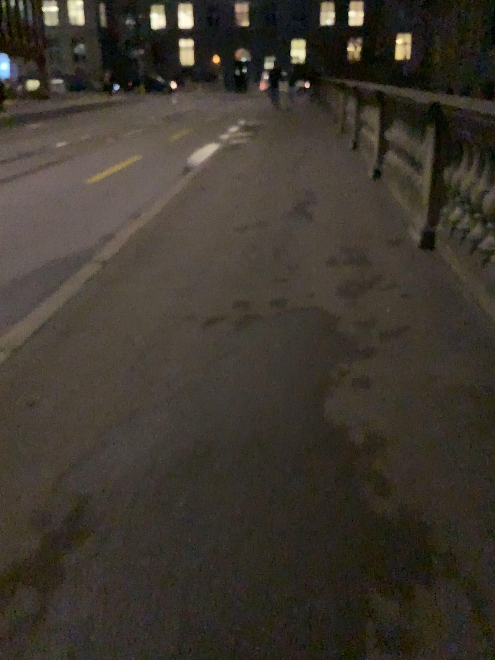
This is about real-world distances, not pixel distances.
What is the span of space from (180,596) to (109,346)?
177cm

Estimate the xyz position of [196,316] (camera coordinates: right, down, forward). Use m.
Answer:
(-0.30, -0.08, 3.49)

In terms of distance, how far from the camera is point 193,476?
2.07 metres

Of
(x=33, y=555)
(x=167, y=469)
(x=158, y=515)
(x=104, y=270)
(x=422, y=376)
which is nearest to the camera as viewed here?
(x=33, y=555)

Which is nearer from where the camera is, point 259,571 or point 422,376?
point 259,571

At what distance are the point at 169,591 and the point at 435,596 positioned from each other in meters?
0.72

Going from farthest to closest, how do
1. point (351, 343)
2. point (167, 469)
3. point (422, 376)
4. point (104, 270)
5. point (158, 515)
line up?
point (104, 270) → point (351, 343) → point (422, 376) → point (167, 469) → point (158, 515)

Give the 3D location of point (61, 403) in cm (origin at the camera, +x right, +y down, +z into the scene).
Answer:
(-83, 33, 259)

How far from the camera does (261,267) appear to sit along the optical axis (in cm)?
433

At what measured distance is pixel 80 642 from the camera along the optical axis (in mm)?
1468

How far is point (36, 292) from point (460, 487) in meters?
3.33

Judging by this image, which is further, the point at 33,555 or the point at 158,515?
the point at 158,515

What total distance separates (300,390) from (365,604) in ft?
3.84

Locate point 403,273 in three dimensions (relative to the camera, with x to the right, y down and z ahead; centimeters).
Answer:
(108, -39, 402)

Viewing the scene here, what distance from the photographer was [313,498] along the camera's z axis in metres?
1.93

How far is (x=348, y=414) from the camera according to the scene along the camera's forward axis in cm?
240

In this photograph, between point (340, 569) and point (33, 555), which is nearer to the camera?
point (340, 569)

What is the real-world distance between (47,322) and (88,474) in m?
1.65

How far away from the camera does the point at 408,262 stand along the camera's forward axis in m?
4.24

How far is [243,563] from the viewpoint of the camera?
1.68 m

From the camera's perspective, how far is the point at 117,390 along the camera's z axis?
2681 mm

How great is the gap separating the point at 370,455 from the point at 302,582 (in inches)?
25.7

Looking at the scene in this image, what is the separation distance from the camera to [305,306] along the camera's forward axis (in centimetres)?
357
